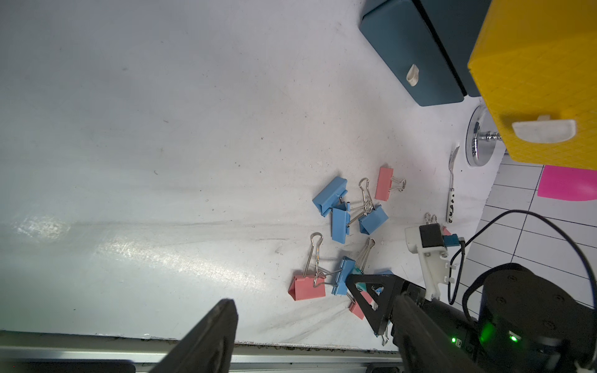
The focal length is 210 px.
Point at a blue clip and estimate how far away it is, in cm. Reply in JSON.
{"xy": [326, 200], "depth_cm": 27.3}
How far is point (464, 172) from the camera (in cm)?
54.8
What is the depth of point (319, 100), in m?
0.258
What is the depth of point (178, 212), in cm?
19.1
